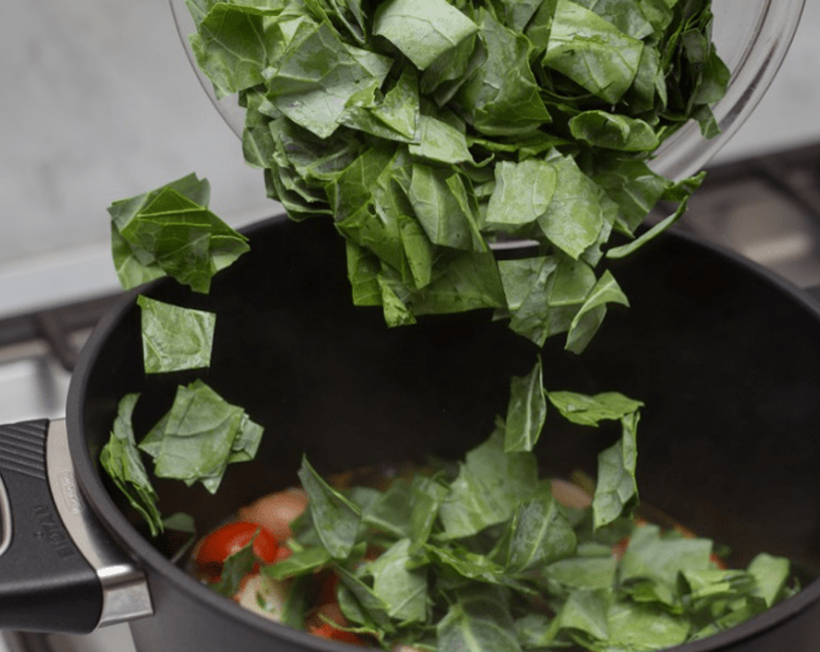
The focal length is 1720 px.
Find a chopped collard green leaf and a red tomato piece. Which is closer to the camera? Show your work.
Chopped collard green leaf: pixel (131, 466), depth ≈ 53.8 cm
Red tomato piece: pixel (233, 545), depth ≈ 59.4 cm
Comparison: 53.8 < 59.4
Closer: chopped collard green leaf
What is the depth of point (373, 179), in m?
0.529
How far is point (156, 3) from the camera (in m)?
0.719
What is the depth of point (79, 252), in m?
0.738
